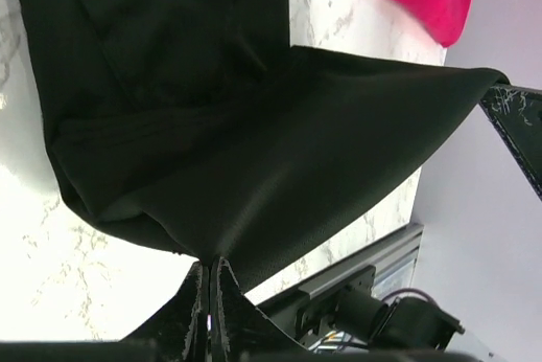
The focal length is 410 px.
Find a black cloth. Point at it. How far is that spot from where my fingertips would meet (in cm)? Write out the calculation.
Where the fingertips would meet: pixel (209, 265), depth ≈ 14.9 cm
Black cloth: pixel (206, 139), depth ≈ 27.2 cm
Forward = object depth - fingertip depth = 27.2 - 14.9 = 12.3 cm
Right of the fingertips ≈ -0.3 cm
Down from the fingertips ≈ -6.8 cm
Distance = √(forward² + right² + down²) = √(12.3² + (-0.3)² + (-6.8)²) = 14.1 cm
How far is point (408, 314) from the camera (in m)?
0.503
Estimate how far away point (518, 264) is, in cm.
68.1
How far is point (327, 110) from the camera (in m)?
0.249
